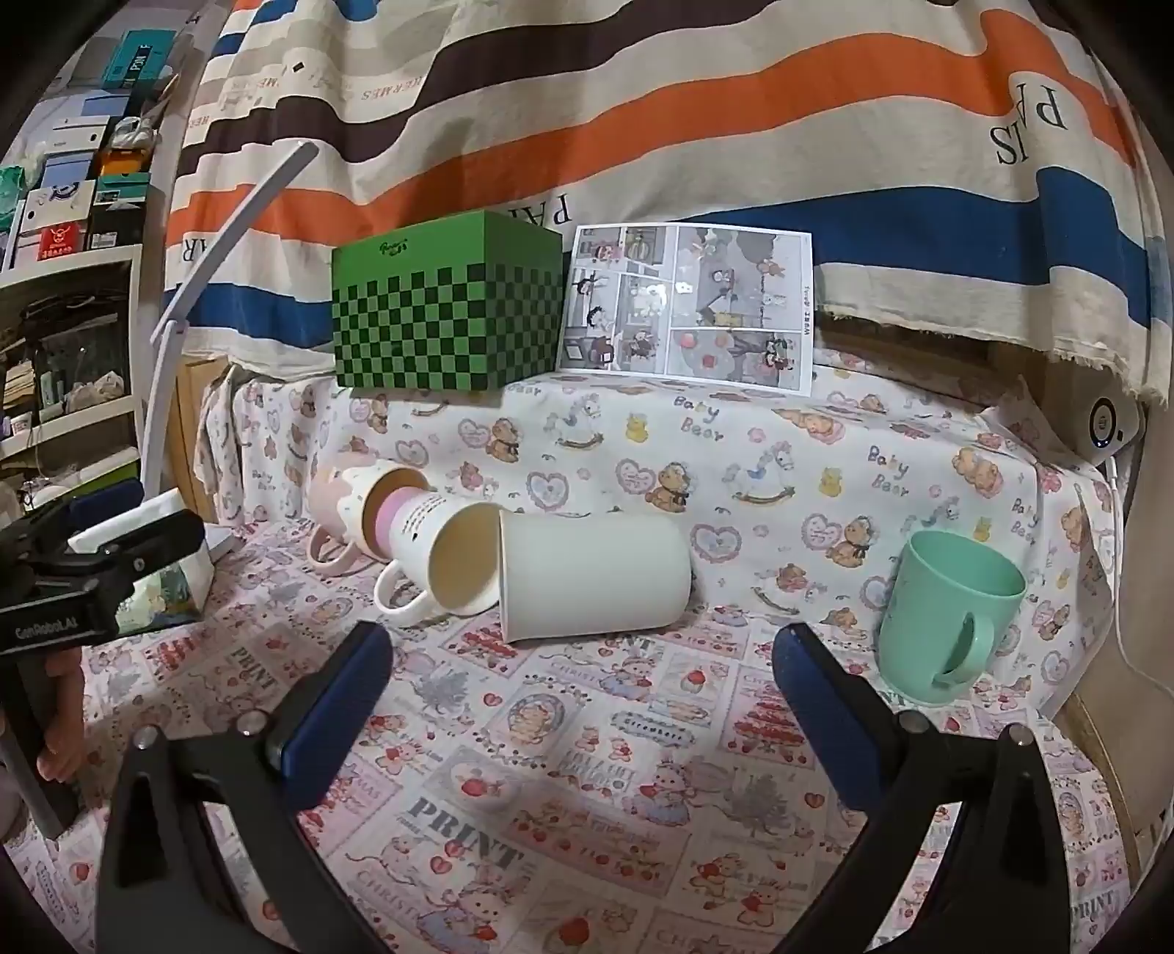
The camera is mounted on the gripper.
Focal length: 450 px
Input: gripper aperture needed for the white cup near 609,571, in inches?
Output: 2.7
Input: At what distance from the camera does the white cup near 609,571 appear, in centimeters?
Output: 24.2
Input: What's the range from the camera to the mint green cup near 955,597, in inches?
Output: 6.7
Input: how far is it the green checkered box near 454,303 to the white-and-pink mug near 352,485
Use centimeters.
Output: 15.8
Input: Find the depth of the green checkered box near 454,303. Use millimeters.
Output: 285
